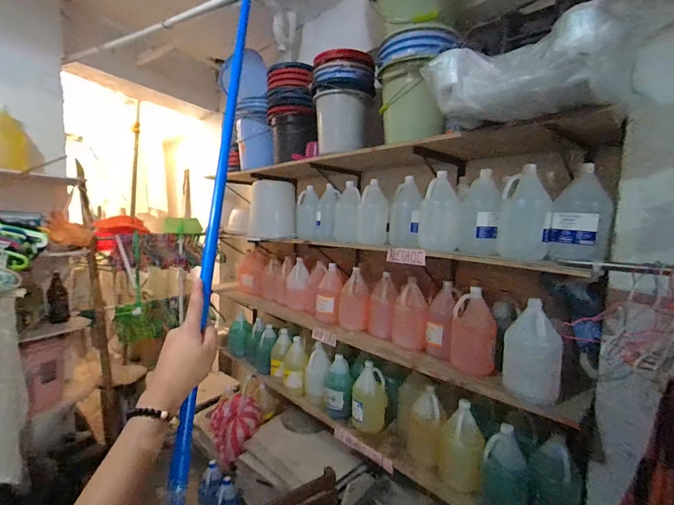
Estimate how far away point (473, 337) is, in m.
1.243
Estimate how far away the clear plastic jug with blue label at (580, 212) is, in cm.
105.4
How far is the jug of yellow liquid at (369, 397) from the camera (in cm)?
157.4
